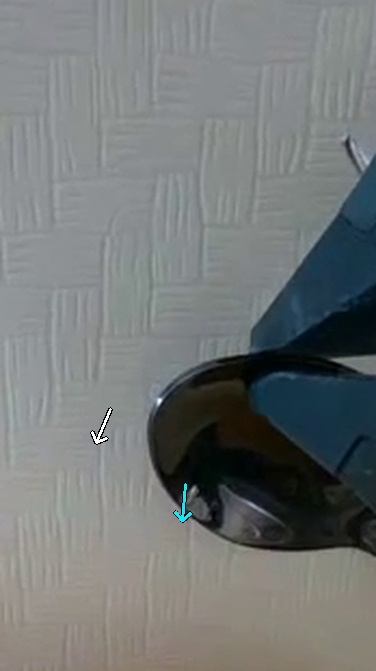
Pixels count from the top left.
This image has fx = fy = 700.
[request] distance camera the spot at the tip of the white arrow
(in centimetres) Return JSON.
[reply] {"answer_cm": 12.4}
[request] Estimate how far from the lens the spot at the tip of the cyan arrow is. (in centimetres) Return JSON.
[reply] {"answer_cm": 12.6}
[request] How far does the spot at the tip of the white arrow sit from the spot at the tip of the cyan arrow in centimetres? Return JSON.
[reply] {"answer_cm": 2.2}
